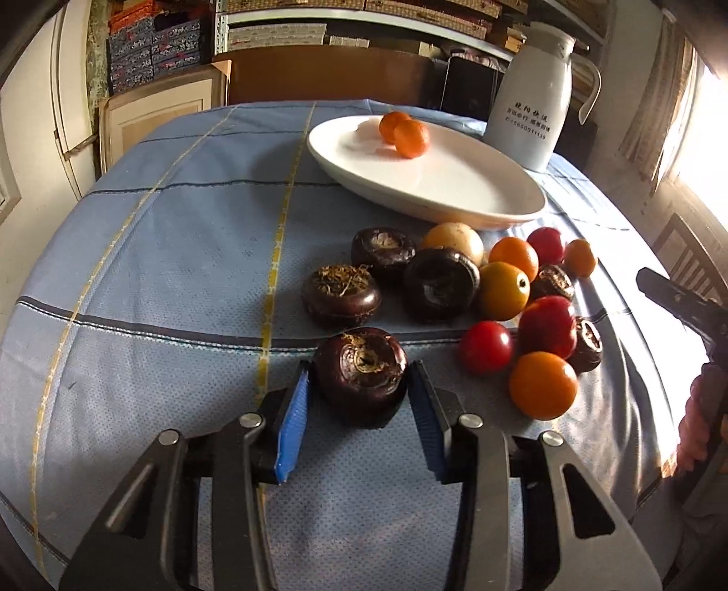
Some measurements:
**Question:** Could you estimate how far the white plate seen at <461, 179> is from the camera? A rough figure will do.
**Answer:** About 29 cm from the camera.

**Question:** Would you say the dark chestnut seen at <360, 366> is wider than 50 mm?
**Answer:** no

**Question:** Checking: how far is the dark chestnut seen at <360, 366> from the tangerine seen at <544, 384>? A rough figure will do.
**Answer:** About 9 cm, straight-line.

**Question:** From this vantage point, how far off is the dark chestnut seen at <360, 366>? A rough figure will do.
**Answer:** I'd say 11 cm.

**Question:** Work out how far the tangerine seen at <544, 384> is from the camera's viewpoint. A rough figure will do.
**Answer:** Estimated at 11 cm.

